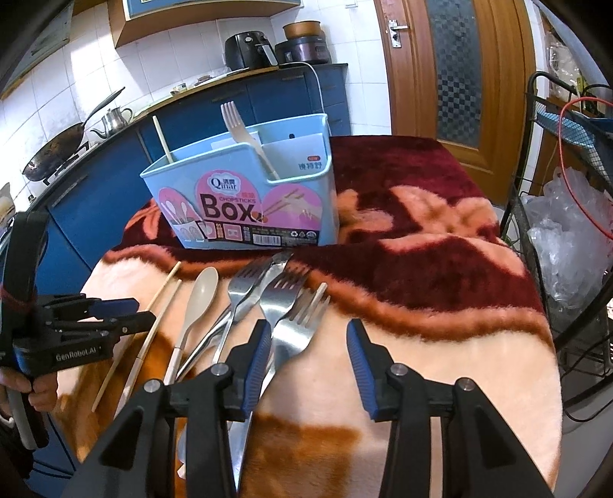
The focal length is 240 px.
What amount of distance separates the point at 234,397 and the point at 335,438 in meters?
0.074

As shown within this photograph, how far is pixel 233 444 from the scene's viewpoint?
0.103 meters

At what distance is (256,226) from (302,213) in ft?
0.147

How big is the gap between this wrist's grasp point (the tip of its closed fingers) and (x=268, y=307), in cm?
3.9

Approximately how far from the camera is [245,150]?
15.1 centimetres

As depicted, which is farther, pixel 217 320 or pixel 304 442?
pixel 217 320

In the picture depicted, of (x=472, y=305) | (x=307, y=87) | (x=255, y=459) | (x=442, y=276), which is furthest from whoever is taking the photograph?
(x=307, y=87)

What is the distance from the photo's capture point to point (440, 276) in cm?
16.1

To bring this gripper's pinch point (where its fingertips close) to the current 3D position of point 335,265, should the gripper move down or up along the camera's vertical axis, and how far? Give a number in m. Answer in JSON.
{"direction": "up", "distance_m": 0.037}

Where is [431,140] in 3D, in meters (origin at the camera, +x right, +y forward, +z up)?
(0.246, 0.367, 0.249)

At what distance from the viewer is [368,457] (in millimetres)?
92

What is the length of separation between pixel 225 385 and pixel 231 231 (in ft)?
0.549

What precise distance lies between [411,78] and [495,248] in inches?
48.72

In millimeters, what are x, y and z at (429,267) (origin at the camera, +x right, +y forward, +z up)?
(97, 168, -1)

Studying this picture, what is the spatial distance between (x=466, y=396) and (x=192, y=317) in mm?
181

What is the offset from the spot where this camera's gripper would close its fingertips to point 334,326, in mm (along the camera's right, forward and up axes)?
(17, 24, -4)

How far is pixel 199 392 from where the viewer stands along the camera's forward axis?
0.063 m

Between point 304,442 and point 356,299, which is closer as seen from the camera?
point 304,442

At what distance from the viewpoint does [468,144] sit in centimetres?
93.6

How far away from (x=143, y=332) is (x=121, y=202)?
0.639 metres

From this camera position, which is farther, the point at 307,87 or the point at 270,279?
the point at 307,87

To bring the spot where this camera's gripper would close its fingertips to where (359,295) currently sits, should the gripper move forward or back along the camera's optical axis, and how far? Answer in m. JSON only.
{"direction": "forward", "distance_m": 0.037}

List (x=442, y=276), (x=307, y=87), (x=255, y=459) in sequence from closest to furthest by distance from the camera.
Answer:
(x=255, y=459) → (x=442, y=276) → (x=307, y=87)

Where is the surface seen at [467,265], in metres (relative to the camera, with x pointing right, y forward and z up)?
(0.132, 0.161, 0.001)

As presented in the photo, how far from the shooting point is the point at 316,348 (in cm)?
14.5

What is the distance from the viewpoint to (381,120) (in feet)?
4.017

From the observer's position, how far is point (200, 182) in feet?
0.580
